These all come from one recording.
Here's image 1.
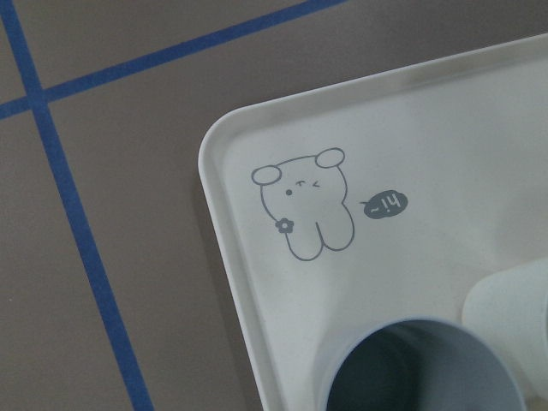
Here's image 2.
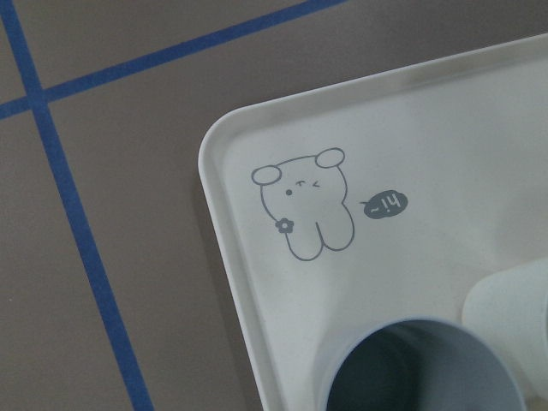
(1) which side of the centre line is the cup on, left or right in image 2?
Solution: right
